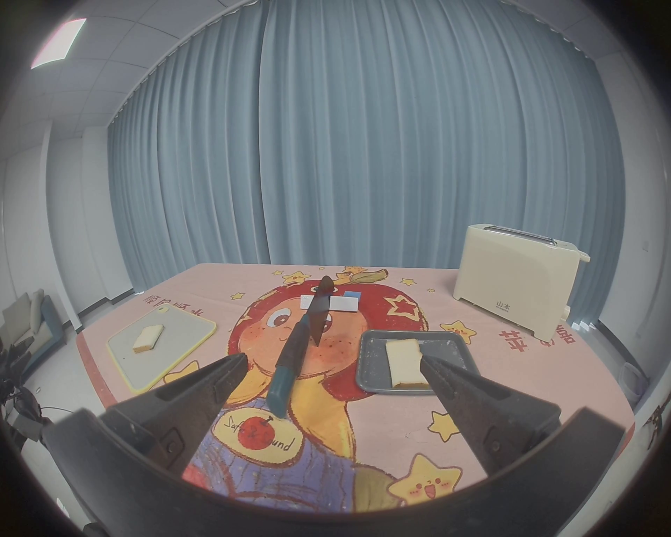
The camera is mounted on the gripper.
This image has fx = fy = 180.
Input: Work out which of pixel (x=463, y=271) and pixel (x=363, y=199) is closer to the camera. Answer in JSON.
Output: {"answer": "pixel (x=463, y=271)"}
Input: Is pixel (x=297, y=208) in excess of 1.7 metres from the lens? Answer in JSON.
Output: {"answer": false}
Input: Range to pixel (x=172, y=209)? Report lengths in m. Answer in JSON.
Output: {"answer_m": 1.267}
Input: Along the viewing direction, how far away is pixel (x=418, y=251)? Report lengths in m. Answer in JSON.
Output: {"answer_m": 0.990}
